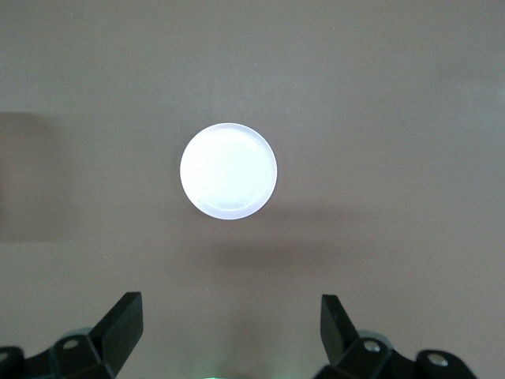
Input: I'm curious how wide the white plate at (x=230, y=170) is. Measure in cm. Roughly is fine.
Output: 19 cm
Input: i need the depth for the white plate at (x=230, y=170)
Measure in cm. Roughly is fine.
Output: 59 cm
